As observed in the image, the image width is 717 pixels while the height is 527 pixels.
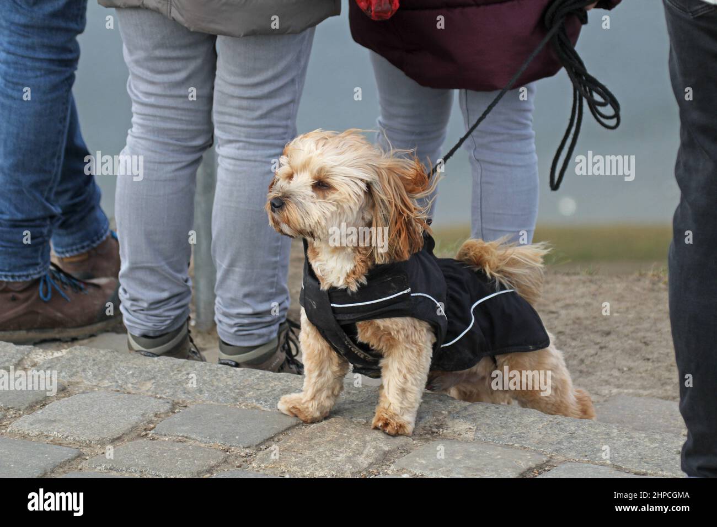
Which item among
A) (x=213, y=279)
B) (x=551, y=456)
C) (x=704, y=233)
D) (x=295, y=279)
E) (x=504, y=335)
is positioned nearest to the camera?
(x=704, y=233)

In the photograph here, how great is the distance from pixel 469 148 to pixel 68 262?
218 cm

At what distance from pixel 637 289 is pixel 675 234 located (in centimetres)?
344

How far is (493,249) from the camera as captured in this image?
2.76m

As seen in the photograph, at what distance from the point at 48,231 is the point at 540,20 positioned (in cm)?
217

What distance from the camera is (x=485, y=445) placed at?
7.65ft

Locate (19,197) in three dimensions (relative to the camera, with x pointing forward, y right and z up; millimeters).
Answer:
(3402, -1374, 269)

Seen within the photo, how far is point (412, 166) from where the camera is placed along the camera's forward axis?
2467mm

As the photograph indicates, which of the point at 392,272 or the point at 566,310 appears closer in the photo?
the point at 392,272

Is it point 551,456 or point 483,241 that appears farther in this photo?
point 483,241

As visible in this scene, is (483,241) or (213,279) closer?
(483,241)

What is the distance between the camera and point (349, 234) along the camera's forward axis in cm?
241

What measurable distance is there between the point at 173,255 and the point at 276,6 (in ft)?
3.18

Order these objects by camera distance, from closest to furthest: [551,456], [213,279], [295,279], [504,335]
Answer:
[551,456], [504,335], [213,279], [295,279]

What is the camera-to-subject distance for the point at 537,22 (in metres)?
2.71

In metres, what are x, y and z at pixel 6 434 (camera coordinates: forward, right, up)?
(2.42, -1.01, -0.49)

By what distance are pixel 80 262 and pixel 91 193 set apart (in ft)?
1.20

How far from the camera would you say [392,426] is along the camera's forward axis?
2395 mm

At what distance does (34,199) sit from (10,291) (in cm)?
41

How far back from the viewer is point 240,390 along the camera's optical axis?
2746mm

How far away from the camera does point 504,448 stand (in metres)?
2.30

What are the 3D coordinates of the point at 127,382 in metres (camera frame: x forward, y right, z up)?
(2.83, -0.78, -0.40)

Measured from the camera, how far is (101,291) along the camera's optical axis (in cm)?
393
